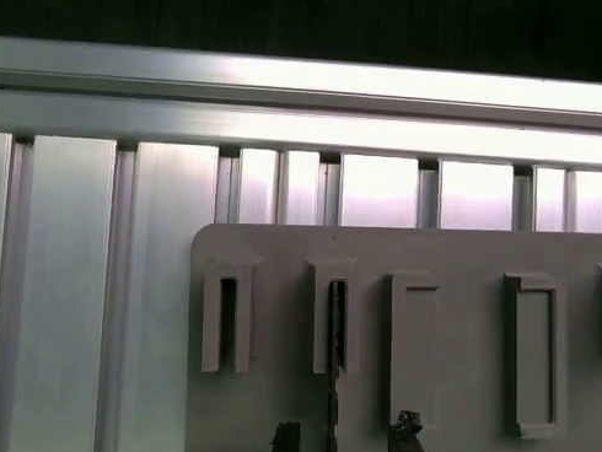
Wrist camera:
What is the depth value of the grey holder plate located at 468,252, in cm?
18.6 centimeters
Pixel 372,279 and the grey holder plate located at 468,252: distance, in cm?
3.9 centimeters
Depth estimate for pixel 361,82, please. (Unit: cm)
19.2 centimeters
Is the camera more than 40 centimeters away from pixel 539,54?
Yes
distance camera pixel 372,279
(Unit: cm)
18.3 centimeters
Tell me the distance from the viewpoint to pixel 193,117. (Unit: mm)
189 millimeters
